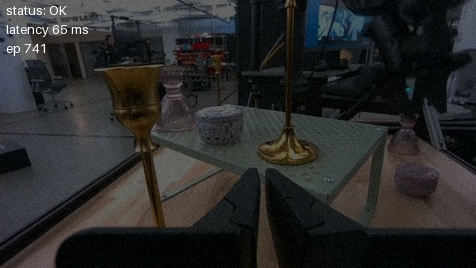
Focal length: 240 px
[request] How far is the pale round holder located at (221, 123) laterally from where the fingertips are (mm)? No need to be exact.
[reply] Left by 34 mm.
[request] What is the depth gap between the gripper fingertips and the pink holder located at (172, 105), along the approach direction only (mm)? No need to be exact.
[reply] 265 mm.
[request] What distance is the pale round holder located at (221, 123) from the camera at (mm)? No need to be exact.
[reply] 302 mm.
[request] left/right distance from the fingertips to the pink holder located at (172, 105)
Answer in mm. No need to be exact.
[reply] Left by 115 mm.
